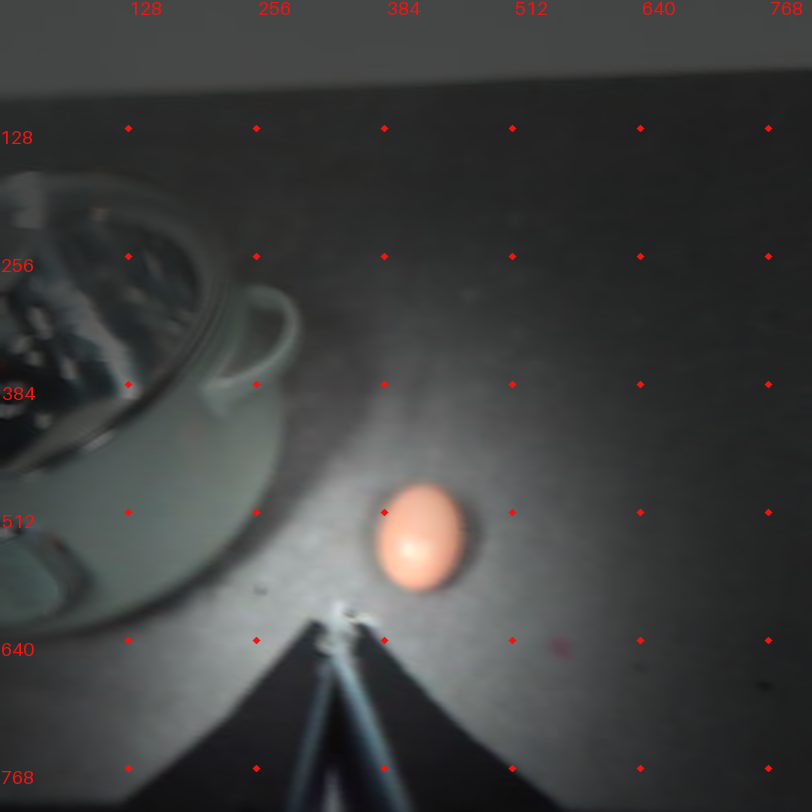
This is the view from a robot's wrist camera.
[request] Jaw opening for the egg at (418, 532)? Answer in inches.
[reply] approx. 1.7 inches
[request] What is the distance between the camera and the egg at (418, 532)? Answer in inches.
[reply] approx. 17.2 inches
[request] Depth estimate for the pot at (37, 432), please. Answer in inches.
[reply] approx. 20.7 inches
